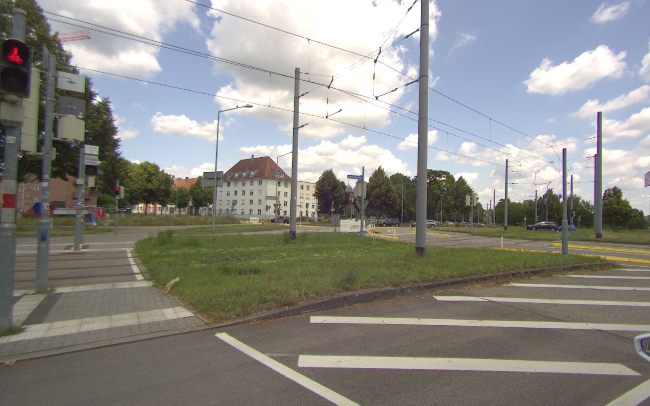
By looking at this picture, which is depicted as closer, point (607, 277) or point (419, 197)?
point (607, 277)

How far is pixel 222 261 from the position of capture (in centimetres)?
925

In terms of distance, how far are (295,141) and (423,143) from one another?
8444 millimetres

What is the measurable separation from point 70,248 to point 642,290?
16009 mm

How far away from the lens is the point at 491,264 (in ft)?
25.8

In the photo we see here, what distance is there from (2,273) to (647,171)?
94.0 feet

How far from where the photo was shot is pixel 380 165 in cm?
7096

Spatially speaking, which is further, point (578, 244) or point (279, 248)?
point (578, 244)

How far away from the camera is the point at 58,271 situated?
7339 mm

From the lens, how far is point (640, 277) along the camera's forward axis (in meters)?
8.11

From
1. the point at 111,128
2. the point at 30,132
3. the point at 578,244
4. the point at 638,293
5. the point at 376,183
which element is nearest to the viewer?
the point at 30,132

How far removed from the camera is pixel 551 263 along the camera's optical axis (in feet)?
28.9

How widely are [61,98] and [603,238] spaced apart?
25.9 meters

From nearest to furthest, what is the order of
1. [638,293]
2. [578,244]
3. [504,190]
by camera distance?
1. [638,293]
2. [578,244]
3. [504,190]

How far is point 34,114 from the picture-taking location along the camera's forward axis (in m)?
5.72

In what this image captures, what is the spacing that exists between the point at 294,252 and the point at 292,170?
6746 mm

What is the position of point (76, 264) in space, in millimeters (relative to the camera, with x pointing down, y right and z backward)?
(1418, -6278, -8348)

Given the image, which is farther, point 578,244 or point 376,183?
point 376,183

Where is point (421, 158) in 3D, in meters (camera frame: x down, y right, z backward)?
(-1.41, 2.94, -10.47)

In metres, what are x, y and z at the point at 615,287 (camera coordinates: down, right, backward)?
(1.63, 5.93, -6.85)

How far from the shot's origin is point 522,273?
7.86 metres

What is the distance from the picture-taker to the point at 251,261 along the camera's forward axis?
28.3 ft

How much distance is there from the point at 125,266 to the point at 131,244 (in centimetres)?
574
